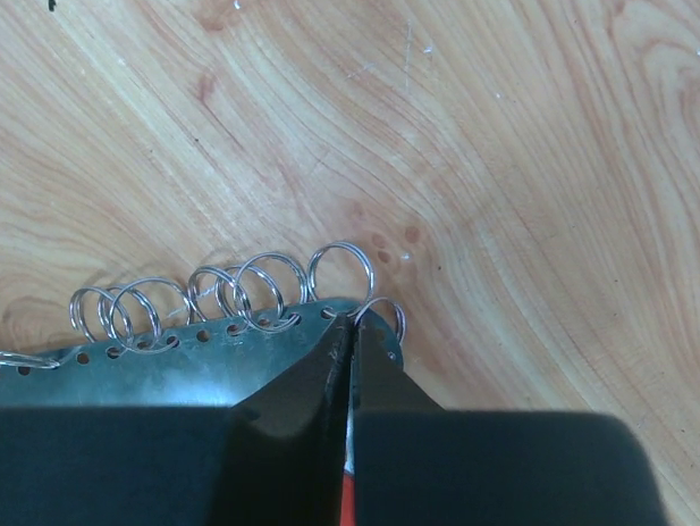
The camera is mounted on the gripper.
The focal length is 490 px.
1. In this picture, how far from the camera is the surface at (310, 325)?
The surface at (310, 325) sits about 15.5 cm away.
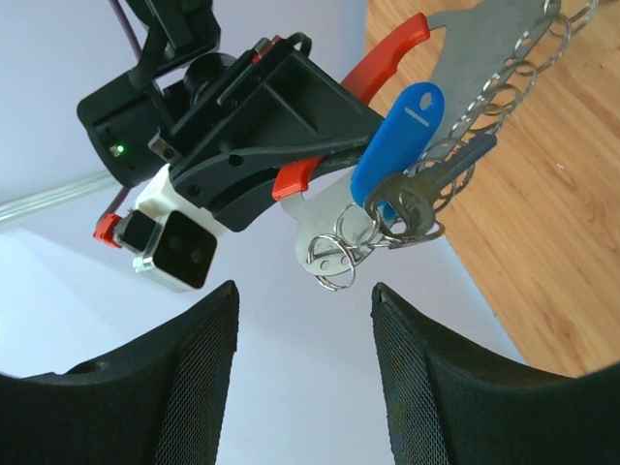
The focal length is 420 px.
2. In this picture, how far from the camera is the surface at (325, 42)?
The surface at (325, 42) sits about 92.3 cm away.
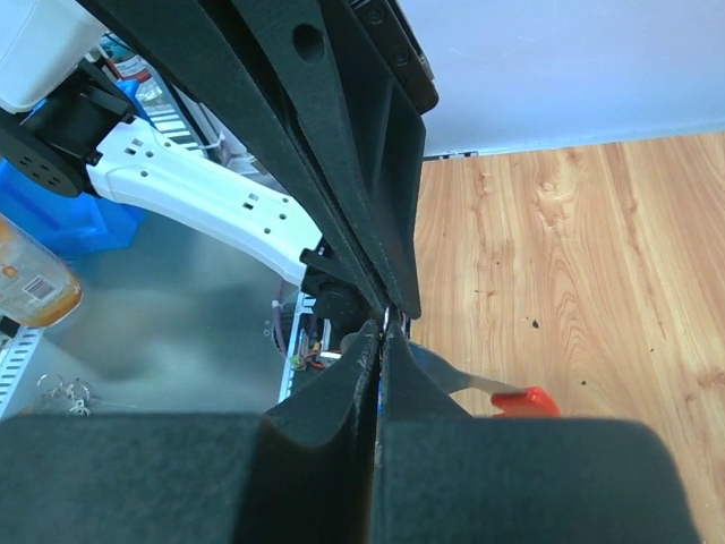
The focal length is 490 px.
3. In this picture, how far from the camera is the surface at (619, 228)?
The surface at (619, 228) sits about 52.6 cm away.
